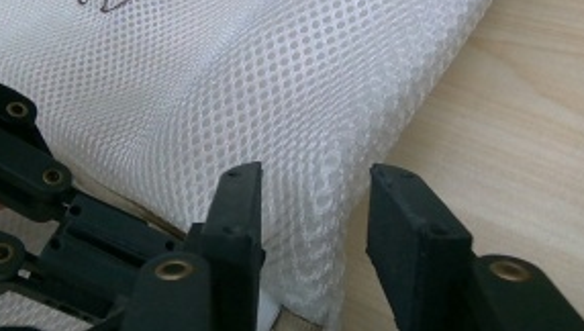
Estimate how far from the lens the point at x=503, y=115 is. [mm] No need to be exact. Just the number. 164
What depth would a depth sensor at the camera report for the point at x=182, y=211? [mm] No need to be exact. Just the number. 135
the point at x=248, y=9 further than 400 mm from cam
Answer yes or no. no
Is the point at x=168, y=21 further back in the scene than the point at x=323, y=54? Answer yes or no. yes
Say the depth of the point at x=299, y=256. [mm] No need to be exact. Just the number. 107
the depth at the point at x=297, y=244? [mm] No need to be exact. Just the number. 108
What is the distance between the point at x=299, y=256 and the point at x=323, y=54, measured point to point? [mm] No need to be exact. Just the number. 76
